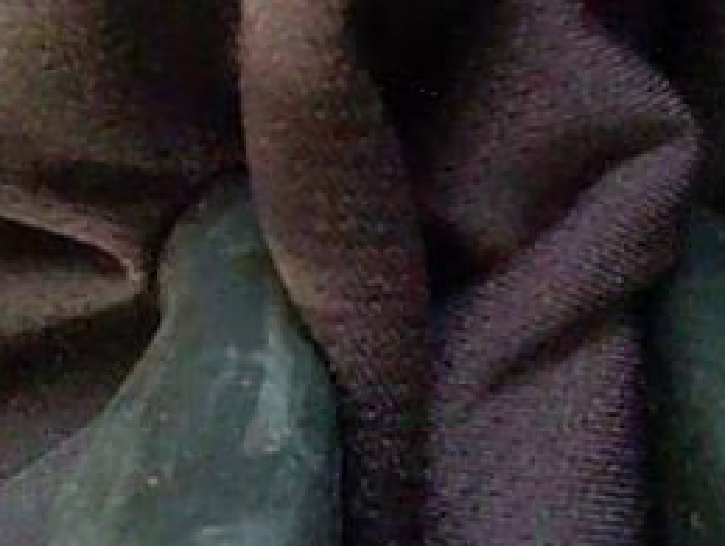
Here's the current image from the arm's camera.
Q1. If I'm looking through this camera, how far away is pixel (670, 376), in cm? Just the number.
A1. 7.1

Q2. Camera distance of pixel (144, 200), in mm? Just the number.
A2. 88

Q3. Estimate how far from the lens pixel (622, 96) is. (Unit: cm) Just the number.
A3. 7.1

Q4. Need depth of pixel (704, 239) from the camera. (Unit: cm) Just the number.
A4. 7.8

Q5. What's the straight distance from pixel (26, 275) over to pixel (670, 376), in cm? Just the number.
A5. 5.6

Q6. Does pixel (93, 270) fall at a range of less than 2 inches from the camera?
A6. no

